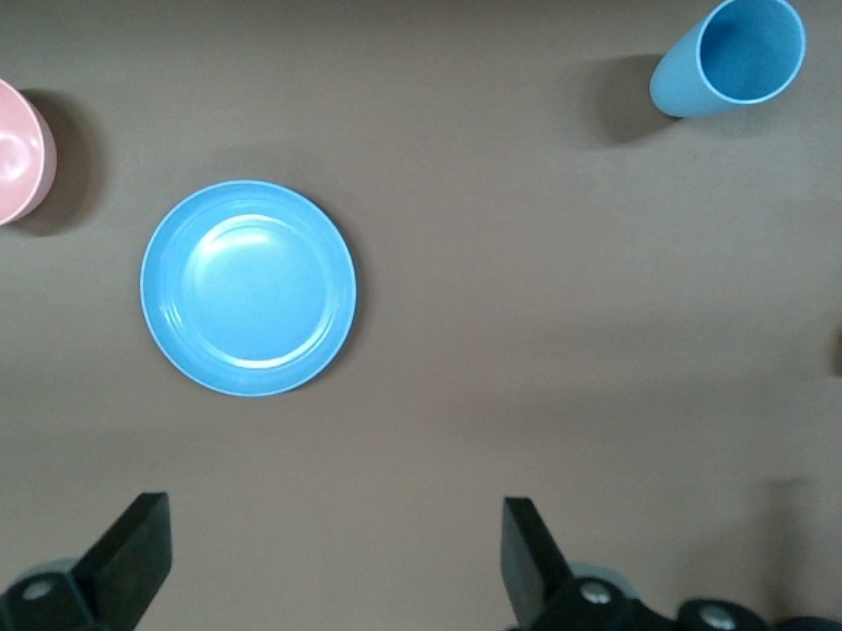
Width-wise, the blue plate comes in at 20.1 cm.
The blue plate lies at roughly 53.8 cm from the camera.
